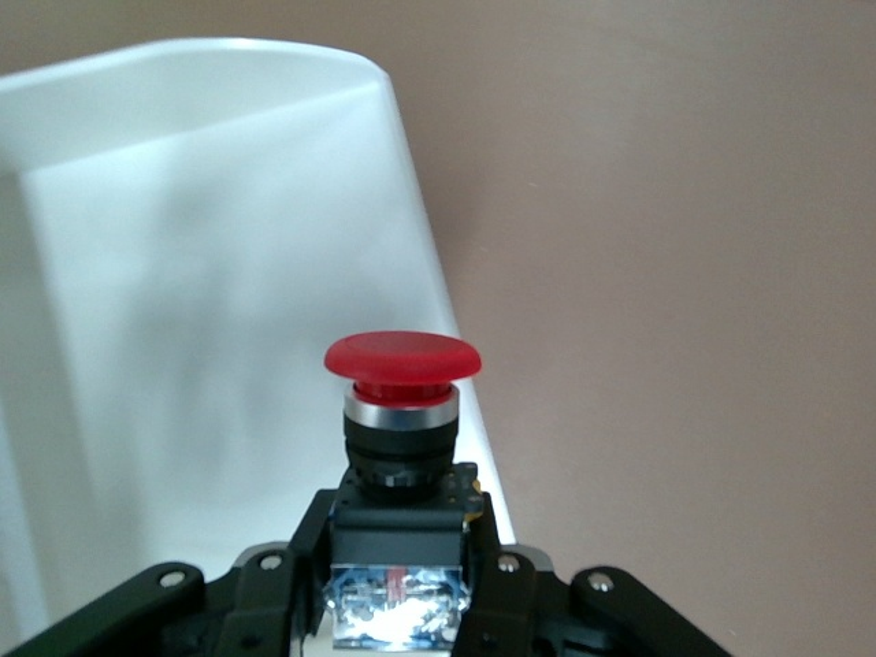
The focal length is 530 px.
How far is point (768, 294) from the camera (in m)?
0.396
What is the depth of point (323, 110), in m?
0.291
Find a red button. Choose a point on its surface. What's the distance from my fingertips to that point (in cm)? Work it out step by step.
Where the fingertips would meet: pixel (406, 523), depth ≈ 16.4 cm
Red button: pixel (400, 368), depth ≈ 12.6 cm
Forward = object depth − fingertip depth = 12.6 − 16.4 = -3.8 cm
Right of the fingertips ≈ 0.1 cm
Down from the fingertips ≈ -5.1 cm
Total distance = √(forward² + right² + down²) = √((-3.8)² + 0.1² + (-5.1)²) = 6.4 cm
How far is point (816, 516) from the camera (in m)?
0.386
